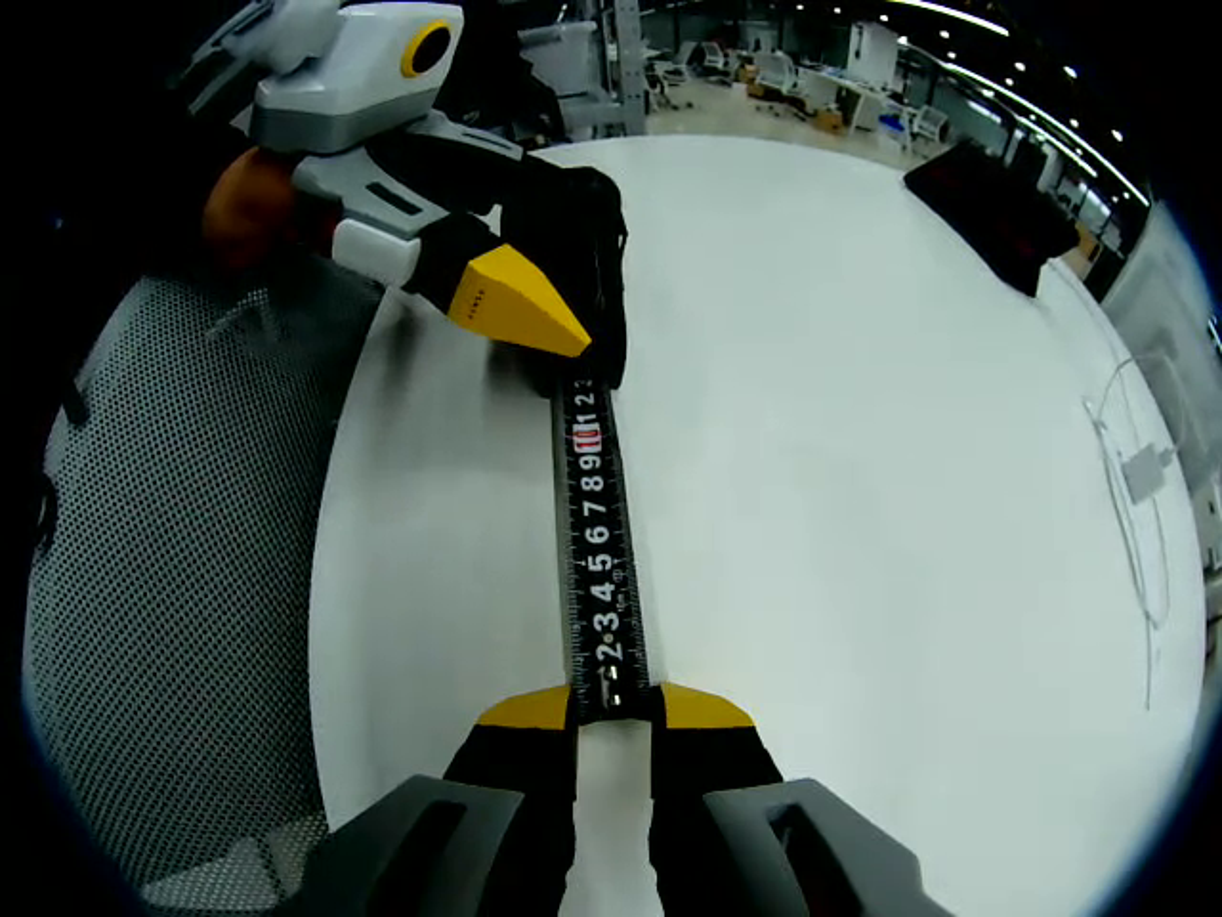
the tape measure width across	1 in
